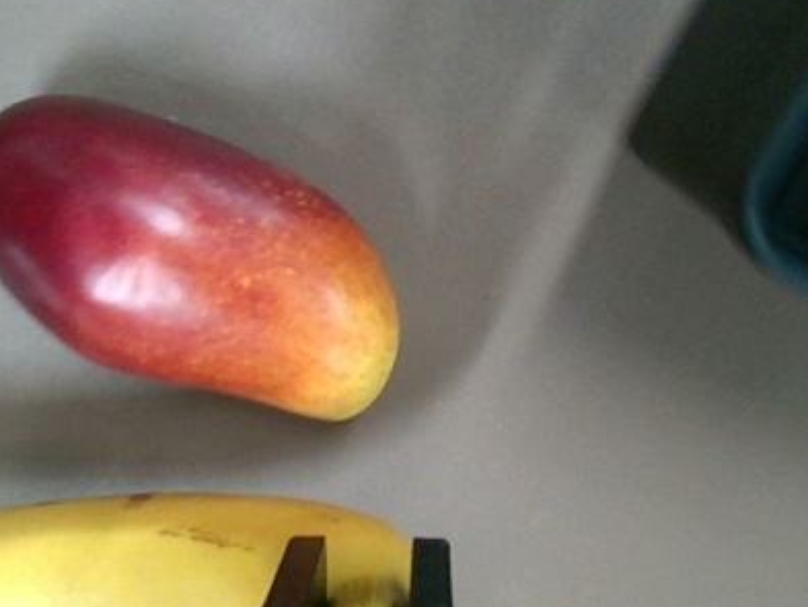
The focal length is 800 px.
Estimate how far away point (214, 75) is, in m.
0.226
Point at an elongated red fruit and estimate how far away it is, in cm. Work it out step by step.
Location: (177, 258)
Edge pixels: (138, 373), (215, 141)
Apparent size = √((215 - 138)² + (373 - 141)²) = 244 px
True size ≈ 6.2 cm
Distance from the camera = focal length × true size / apparent size = 800 × 6.2 / 244 = 20.3 cm
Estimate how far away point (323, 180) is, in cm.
23.8
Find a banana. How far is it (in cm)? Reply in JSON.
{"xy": [118, 568], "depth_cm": 16.1}
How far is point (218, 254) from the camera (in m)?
0.189
